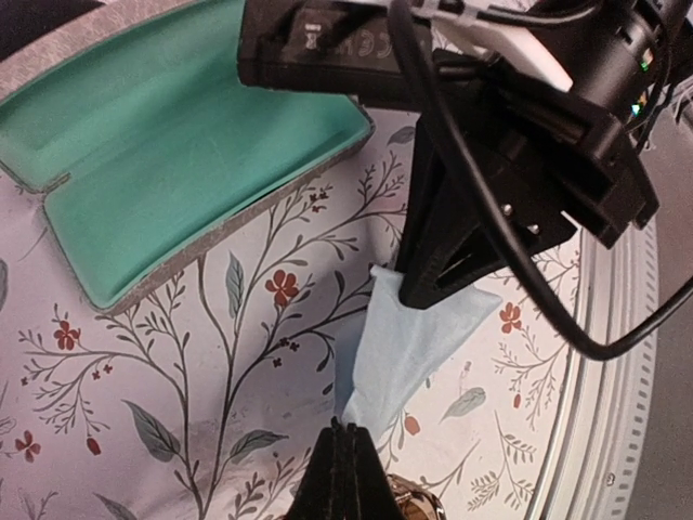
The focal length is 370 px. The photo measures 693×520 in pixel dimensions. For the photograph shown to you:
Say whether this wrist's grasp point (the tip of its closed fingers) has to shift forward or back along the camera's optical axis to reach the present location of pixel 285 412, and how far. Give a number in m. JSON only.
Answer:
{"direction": "forward", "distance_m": 0.057}

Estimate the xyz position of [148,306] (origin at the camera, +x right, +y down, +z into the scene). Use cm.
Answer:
(-8.5, 2.2, 14.5)

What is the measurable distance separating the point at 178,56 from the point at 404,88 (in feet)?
0.355

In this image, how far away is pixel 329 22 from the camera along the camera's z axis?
0.072 meters

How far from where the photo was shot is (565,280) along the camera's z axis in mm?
221

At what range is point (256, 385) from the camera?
150 mm

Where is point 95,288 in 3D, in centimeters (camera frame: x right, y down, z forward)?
(-10.2, 1.4, 12.8)

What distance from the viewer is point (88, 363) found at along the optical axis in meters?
0.129

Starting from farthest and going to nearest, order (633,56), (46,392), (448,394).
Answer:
(448,394)
(46,392)
(633,56)

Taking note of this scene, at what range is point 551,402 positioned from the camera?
19.3cm

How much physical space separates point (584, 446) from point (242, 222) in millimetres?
257

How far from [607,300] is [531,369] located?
0.341 feet

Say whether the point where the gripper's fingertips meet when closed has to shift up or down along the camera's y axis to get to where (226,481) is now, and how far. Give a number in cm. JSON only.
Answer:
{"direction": "down", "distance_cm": 4.6}

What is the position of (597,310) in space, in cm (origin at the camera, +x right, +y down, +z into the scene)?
(18.6, 4.1, 22.5)

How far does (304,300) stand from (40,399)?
0.440 ft

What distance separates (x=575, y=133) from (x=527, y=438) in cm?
17.7

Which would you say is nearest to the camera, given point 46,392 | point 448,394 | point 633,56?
point 633,56

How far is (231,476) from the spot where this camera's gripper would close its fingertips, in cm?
7.7

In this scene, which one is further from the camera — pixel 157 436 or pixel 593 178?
pixel 157 436

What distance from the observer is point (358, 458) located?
0.075 metres

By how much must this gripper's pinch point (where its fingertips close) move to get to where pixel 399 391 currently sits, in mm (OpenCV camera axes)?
(24, 9, 61)

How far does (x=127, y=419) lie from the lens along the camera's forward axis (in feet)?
0.421

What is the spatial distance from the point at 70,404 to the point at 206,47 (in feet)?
0.557

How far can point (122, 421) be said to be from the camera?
127mm

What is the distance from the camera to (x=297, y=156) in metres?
0.183

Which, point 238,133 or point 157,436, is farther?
point 238,133

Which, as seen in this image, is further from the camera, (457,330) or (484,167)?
(457,330)
